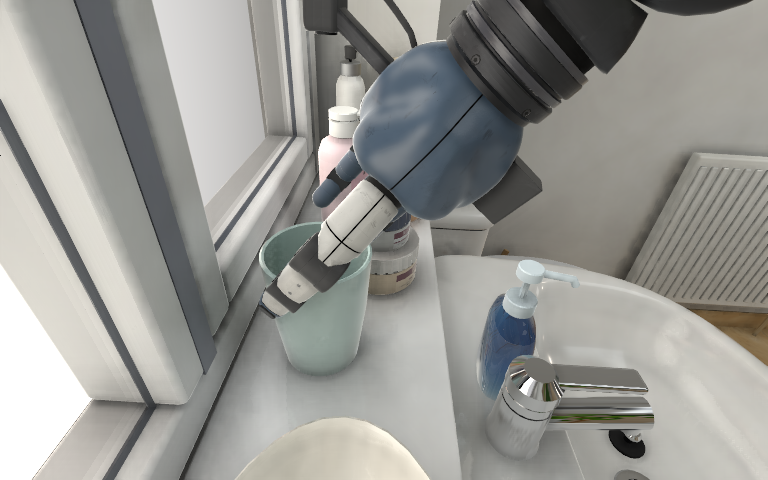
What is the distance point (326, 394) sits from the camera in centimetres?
28.1

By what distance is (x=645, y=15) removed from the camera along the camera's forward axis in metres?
0.125

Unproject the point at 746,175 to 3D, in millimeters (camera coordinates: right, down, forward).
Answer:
(1136, -202, 1169)

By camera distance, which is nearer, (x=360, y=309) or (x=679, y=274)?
(x=360, y=309)

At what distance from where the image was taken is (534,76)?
5.65 inches

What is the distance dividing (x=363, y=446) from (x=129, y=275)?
14.2 cm

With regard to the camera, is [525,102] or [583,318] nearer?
[525,102]

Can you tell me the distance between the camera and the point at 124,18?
0.525 ft

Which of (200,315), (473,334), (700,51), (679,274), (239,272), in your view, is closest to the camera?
(200,315)

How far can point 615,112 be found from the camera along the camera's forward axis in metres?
1.153

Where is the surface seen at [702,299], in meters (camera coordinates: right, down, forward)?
(1.244, 0.232, 1.458)

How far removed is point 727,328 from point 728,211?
27.37 inches

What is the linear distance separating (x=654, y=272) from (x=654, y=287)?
7.9 cm

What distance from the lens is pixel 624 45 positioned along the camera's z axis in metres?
0.130

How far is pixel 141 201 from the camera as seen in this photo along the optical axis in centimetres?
17.2

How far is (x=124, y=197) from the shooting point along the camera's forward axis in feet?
0.528

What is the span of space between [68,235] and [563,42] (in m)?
0.211

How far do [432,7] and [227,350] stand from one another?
1.598ft

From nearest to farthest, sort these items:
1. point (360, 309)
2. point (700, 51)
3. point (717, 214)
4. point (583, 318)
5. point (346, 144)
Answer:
point (360, 309) < point (346, 144) < point (583, 318) < point (700, 51) < point (717, 214)

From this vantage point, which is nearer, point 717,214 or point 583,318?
point 583,318

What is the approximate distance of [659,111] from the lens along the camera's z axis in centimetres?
114.7

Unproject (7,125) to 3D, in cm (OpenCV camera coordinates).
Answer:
(-13.1, -4.0, 13.0)

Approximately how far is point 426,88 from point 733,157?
1.471 metres
